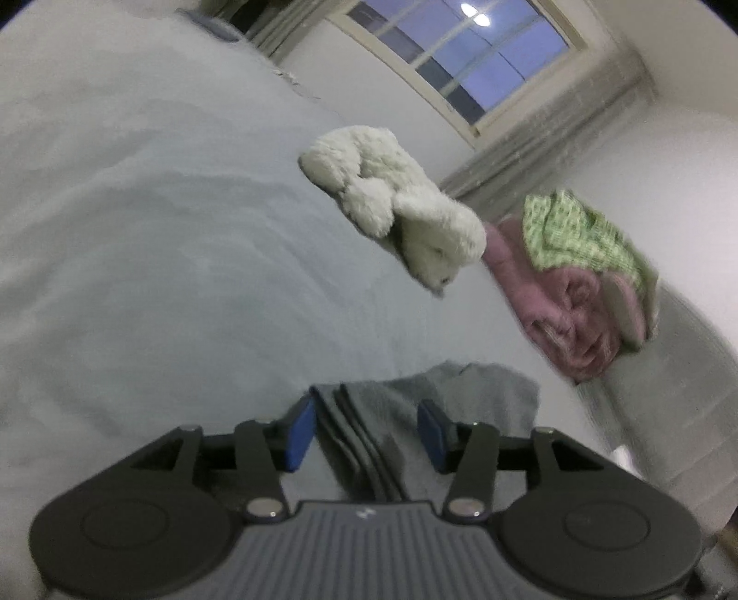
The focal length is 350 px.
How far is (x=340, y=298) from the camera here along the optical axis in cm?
25.5

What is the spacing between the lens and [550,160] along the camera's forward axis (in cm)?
204.2

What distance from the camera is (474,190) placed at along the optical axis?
2.204 meters

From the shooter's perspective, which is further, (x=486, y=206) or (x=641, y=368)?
(x=486, y=206)

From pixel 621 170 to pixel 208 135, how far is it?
8.202ft

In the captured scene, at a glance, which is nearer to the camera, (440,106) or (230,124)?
(230,124)

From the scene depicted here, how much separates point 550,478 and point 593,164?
9.053ft

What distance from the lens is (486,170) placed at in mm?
2082

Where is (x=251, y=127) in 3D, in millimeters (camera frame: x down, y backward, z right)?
(-245, -359, -141)

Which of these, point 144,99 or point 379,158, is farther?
point 379,158

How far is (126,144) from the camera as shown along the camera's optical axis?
0.164 metres

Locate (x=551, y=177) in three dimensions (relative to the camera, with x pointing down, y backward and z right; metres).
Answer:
(-1.091, -2.109, 1.369)

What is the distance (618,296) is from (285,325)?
113.9cm

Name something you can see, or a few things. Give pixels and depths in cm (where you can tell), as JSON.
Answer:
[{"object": "wide grey bed cover", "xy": [139, 258], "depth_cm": 13.0}, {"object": "window", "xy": [466, 55]}]

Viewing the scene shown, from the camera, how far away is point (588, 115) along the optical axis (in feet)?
5.711

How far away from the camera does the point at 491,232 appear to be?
1.296 meters

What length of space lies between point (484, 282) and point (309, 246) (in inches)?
29.40

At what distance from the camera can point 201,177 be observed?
8.21 inches
